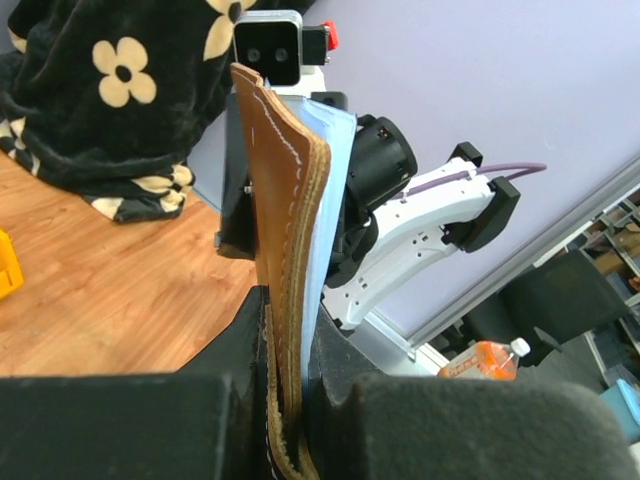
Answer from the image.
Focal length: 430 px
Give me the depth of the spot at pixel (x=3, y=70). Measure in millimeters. approximately 654 millimeters
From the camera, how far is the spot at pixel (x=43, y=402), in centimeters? approximately 3.1 centimeters
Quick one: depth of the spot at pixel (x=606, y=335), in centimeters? approximately 472.3 centimeters
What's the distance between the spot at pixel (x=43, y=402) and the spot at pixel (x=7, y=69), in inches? approximately 32.9 inches
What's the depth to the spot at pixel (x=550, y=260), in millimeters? approximately 2794 millimeters
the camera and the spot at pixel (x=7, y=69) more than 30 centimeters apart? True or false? true
